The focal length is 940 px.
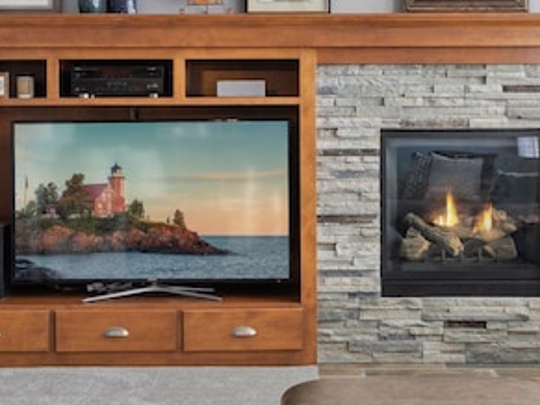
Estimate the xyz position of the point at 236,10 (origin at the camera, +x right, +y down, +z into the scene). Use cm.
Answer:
(-16, -91, 441)

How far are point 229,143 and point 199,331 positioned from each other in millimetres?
857

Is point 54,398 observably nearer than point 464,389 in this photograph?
No

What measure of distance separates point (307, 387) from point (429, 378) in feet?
1.06

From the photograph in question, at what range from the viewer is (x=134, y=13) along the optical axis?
4192mm

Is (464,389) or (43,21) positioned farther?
(43,21)

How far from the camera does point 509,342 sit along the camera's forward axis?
14.1ft

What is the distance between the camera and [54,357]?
4254 mm

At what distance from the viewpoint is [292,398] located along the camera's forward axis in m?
2.41

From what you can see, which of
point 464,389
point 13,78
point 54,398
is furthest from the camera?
point 13,78

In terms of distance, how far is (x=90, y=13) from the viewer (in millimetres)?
4187

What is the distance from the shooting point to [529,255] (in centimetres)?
434

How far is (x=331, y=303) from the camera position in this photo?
4304mm

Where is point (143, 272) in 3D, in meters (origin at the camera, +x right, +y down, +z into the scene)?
(-0.59, 0.32, 4.39)

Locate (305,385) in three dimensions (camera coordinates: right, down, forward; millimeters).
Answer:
(94, 481, 2507)

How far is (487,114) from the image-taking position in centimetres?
425

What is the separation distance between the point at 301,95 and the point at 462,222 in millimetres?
968

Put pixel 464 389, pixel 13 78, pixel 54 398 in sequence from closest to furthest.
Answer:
pixel 464 389, pixel 54 398, pixel 13 78

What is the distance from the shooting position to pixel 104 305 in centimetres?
424

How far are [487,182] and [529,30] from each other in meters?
0.73

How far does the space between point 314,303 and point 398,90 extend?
3.41 ft

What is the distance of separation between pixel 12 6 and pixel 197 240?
1.42 m
